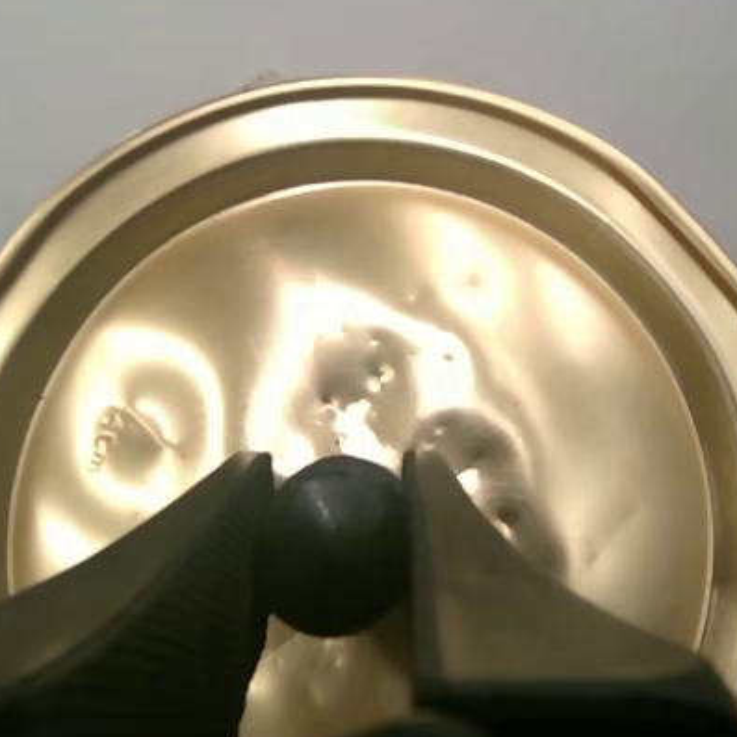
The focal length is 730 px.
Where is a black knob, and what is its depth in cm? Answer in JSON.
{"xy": [338, 546], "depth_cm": 11.1}
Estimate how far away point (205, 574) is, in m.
0.088
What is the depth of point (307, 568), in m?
0.110
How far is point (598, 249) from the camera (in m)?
0.138
